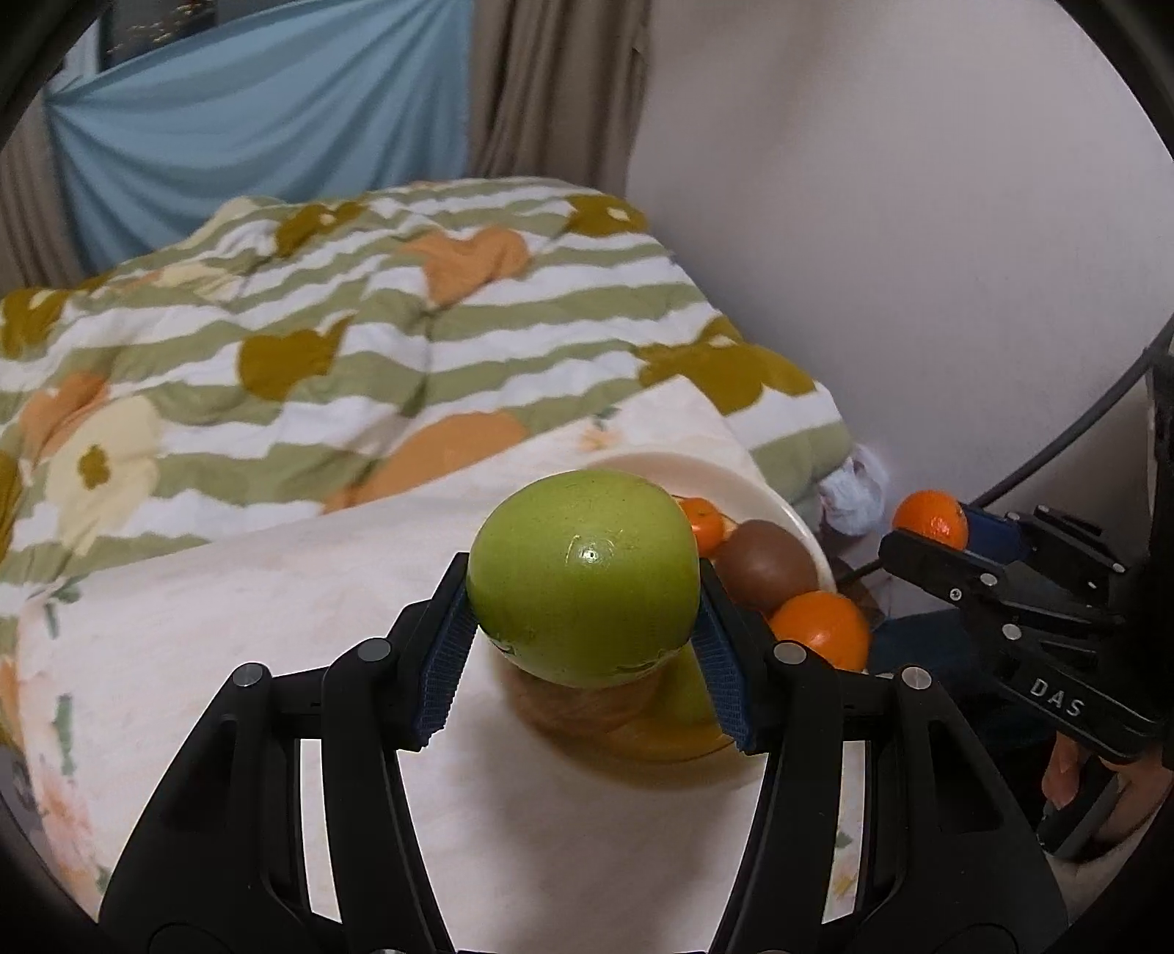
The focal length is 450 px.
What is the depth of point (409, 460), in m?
0.464
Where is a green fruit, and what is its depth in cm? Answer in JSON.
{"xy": [585, 581], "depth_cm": 8.2}
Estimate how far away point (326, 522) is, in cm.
25.9
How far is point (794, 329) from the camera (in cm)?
78.2
